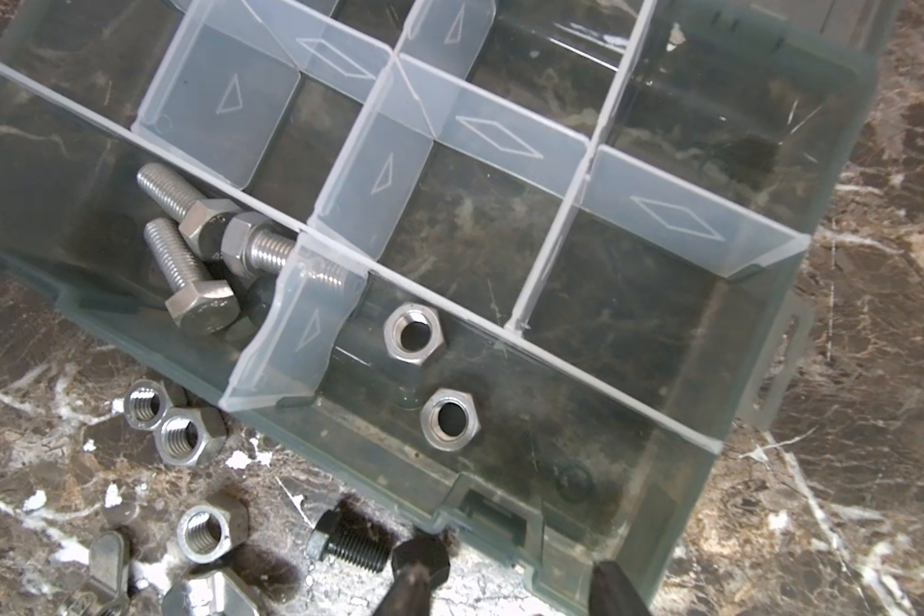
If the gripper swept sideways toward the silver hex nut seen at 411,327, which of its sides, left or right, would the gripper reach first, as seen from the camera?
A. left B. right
B
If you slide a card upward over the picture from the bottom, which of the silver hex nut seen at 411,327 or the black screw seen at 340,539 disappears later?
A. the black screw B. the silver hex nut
B
